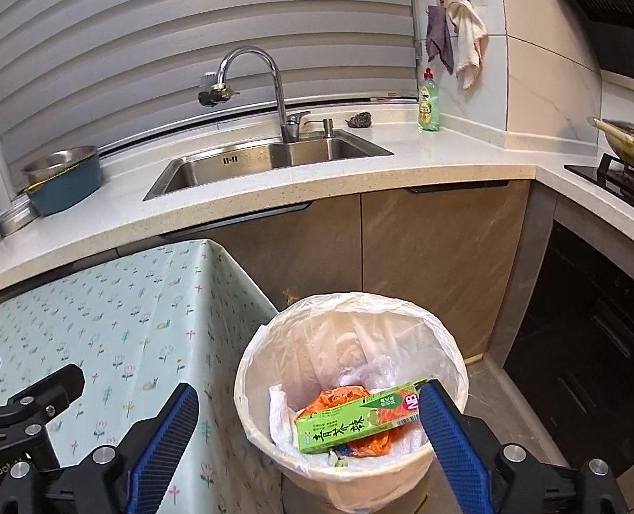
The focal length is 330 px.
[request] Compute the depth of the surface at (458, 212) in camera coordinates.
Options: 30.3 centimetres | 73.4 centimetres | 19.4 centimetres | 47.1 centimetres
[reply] 73.4 centimetres
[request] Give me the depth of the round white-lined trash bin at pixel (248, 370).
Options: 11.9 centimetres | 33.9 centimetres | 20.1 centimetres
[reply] 33.9 centimetres
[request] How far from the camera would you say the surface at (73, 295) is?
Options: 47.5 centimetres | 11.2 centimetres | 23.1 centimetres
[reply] 47.5 centimetres
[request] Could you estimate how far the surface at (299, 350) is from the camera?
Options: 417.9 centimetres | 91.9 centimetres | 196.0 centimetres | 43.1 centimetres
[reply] 43.1 centimetres
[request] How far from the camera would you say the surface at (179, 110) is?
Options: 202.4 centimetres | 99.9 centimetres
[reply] 99.9 centimetres
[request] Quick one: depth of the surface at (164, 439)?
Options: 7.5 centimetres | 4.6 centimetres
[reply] 7.5 centimetres
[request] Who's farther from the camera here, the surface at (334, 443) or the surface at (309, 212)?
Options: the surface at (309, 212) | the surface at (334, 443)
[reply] the surface at (309, 212)
